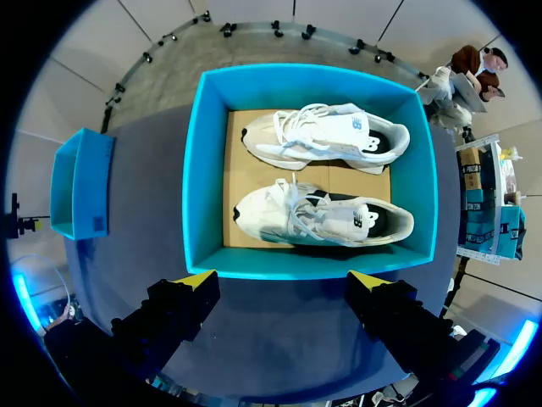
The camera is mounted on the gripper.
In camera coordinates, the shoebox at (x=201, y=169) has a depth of 9.4 inches.
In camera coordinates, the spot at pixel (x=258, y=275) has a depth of 8.0 inches.
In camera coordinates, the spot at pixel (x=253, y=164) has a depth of 13.2 inches.
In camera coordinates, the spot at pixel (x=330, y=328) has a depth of 13.7 inches.
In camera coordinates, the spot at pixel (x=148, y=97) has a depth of 42.0 inches.
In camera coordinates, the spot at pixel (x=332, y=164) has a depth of 13.3 inches.
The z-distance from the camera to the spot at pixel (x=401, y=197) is 11.8 inches.
